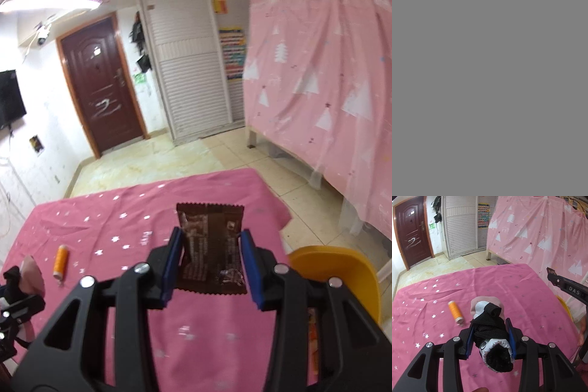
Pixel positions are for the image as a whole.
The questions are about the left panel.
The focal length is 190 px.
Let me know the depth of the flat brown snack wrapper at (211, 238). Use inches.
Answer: 4.5in.
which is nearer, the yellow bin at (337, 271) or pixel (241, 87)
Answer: The yellow bin at (337, 271).
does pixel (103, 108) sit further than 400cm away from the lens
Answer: Nope.
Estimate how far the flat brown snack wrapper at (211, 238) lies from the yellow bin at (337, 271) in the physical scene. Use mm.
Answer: 339mm.
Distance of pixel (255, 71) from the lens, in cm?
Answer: 122.9cm.
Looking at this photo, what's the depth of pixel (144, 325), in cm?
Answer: 5.3cm.
